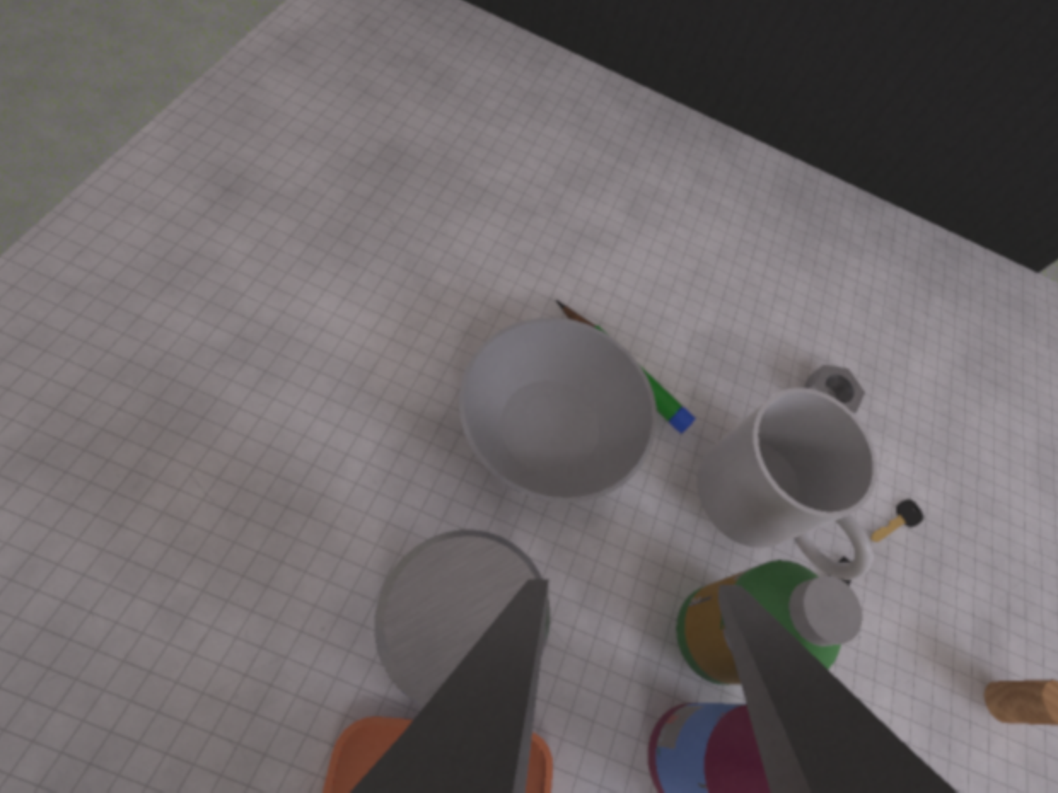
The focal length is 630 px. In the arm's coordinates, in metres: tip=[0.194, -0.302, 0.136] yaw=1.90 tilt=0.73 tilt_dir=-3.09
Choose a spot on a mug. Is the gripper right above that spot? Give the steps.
Mug: pixel (804, 466)
Where the gripper would land if lowered straight down: (524, 643)
Error right in the picture ≈ 0.205 m
Error up in the picture ≈ 0.134 m
Picture right, in the arm's axes = (cos(yaw), sin(yaw)) = (cos(1.90), sin(1.90)) = (-0.323, 0.946)
Picture up, in the arm's axes = (-sin(yaw), cos(yaw)) = (-0.946, -0.323)
Move = error right × picture right + error up × picture up = 0.205 × (-0.323, 0.946) + 0.134 × (-0.946, -0.323) = (-0.193, 0.151) m
Goal = tip + move = (0.194, -0.302) + (-0.193, 0.151) = (0.001, -0.151) m
Distance to move = √((-0.193)² + 0.151²) = 0.245 m
Lined up (within 0.02 m)? 0.245 ≥ 0.02, so no
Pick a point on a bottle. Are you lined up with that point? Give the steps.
Bottle: pixel (705, 751)
Where the gripper would land if lowered straight down: (524, 643)
Error right in the picture ≈ 0.092 m
Error up in the picture ≈ -0.040 m
Picture right, in the arm's axes = (cos(yaw), sin(yaw)) = (cos(1.90), sin(1.90)) = (-0.323, 0.946)
Picture up, in the arm's axes = (-sin(yaw), cos(yaw)) = (-0.946, -0.323)
Move = error right × picture right + error up × picture up = 0.092 × (-0.323, 0.946) + (-0.040) × (-0.946, -0.323) = (0.008, 0.100) m
Goal = tip + move = (0.194, -0.302) + (0.008, 0.100) = (0.202, -0.202) m
Distance to move = √(0.008² + 0.100²) = 0.100 m
Lined up (within 0.02 m)? 0.100 ≥ 0.02, so no
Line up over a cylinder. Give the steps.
Cylinder: pixel (1031, 701)
Where the gripper would land if lowered straight down: (524, 643)
Error right in the picture ≈ 0.329 m
Error up in the picture ≈ -0.012 m
Picture right, in the arm's axes = (cos(yaw), sin(yaw)) = (cos(1.90), sin(1.90)) = (-0.323, 0.946)
Picture up, in the arm's axes = (-sin(yaw), cos(yaw)) = (-0.946, -0.323)
Move = error right × picture right + error up × picture up = 0.329 × (-0.323, 0.946) + (-0.012) × (-0.946, -0.323) = (-0.095, 0.315) m
Goal = tip + move = (0.194, -0.302) + (-0.095, 0.315) = (0.099, 0.013) m
Distance to move = √((-0.095)² + 0.315²) = 0.329 m
Lined up to begin with (within 0.02 m)? 0.329 ≥ 0.02, so no
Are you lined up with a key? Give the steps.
Key: pixel (903, 517)
Where the gripper would land if lowered straight down: (524, 643)
Error right in the picture ≈ 0.292 m
Error up in the picture ≈ 0.109 m
Picture right, in the arm's axes = (cos(yaw), sin(yaw)) = (cos(1.90), sin(1.90)) = (-0.323, 0.946)
Picture up, in the arm's axes = (-sin(yaw), cos(yaw)) = (-0.946, -0.323)
Move = error right × picture right + error up × picture up = 0.292 × (-0.323, 0.946) + 0.109 × (-0.946, -0.323) = (-0.197, 0.241) m
Goal = tip + move = (0.194, -0.302) + (-0.197, 0.241) = (-0.003, -0.061) m
Distance to move = √((-0.197)² + 0.241²) = 0.311 m
Lined up (within 0.02 m)? 0.311 ≥ 0.02, so no
